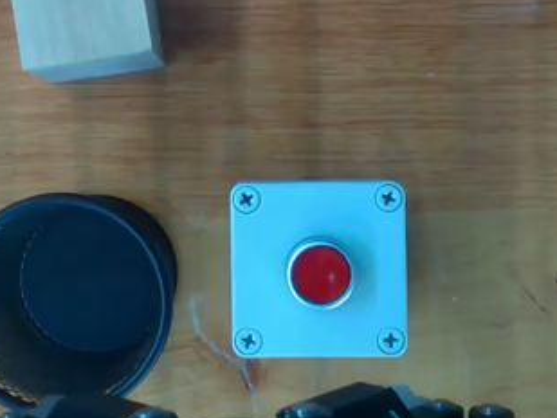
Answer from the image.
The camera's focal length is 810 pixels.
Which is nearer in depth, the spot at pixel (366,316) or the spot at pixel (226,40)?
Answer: The spot at pixel (366,316).
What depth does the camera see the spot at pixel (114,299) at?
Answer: 416 mm.
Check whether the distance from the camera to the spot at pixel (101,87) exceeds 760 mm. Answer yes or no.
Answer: No.
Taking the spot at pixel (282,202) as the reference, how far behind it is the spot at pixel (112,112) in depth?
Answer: 75 mm.
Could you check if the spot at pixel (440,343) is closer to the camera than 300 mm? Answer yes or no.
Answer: No.
